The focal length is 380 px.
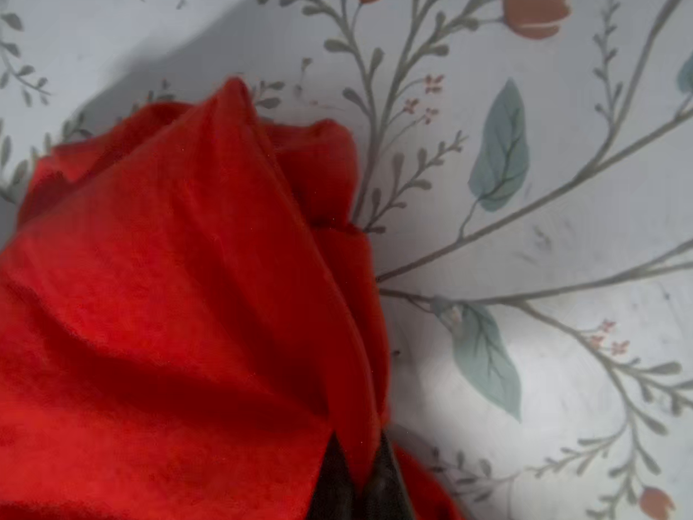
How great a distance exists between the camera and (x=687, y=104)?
0.286ft

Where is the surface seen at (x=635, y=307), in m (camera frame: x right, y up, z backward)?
(0.077, -0.012, -0.098)

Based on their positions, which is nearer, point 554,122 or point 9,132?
point 554,122

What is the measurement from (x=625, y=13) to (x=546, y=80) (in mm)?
23

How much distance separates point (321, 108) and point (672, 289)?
0.105m

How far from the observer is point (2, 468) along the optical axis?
0.124 metres

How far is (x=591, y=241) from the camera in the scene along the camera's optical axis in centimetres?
9.7

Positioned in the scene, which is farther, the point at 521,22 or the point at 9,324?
the point at 9,324

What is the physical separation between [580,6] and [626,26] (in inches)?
0.48

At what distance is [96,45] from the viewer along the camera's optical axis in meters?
0.117

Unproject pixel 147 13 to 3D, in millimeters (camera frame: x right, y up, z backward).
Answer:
(-60, 70, -112)

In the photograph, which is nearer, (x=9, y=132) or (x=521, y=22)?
(x=521, y=22)

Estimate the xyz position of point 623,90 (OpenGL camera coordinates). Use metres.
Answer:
(0.070, 0.040, -0.090)

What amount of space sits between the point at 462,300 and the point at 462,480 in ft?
0.173

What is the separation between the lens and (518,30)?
0.302 ft

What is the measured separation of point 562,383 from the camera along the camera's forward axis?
0.105 m

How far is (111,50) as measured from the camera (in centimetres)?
11.6

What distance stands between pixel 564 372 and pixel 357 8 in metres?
0.111

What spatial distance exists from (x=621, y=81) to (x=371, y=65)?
64 mm

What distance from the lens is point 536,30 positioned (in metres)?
0.091

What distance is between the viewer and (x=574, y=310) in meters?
0.101
